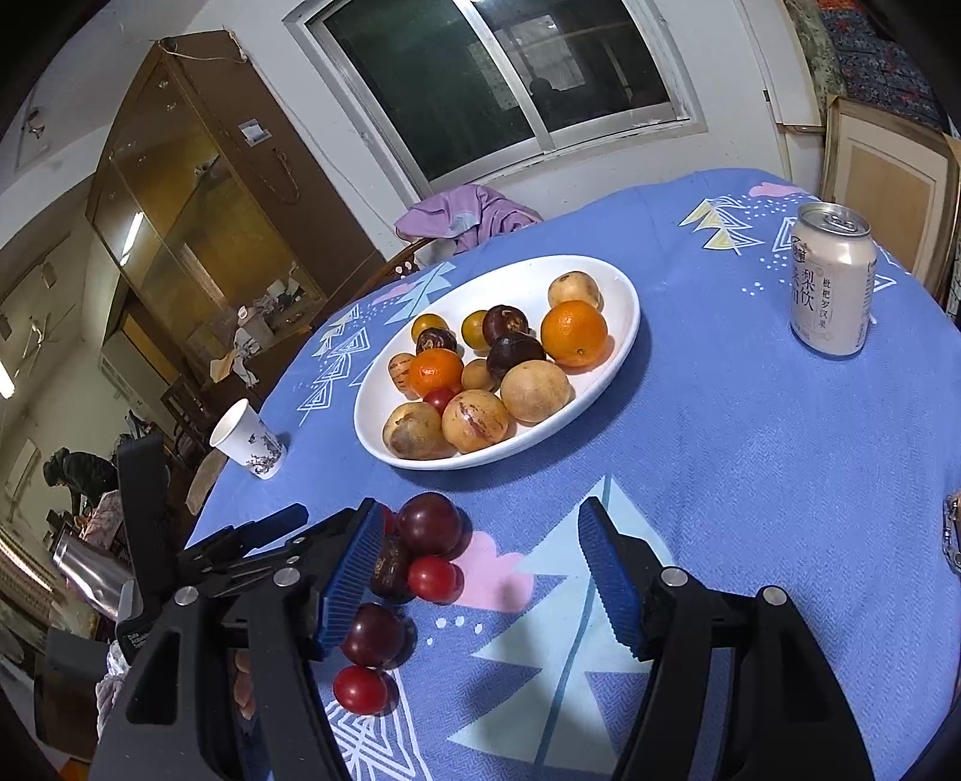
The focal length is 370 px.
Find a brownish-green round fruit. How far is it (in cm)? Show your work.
Pixel: (535, 388)
Endpoints: (506, 408), (563, 371)
Span in the image = sqrt((563 - 506)^2 + (408 - 371)^2) = 68 px
True span: about 4.3 cm
Depth = focal length * true span / span in the image = 370 * 4.3 / 68 = 23.4 cm
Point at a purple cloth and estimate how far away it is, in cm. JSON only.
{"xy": [468, 215], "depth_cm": 98.8}
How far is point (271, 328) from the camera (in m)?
1.34
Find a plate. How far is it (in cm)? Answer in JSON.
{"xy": [522, 283], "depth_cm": 37.1}
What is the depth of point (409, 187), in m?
1.30
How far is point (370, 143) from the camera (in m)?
1.12
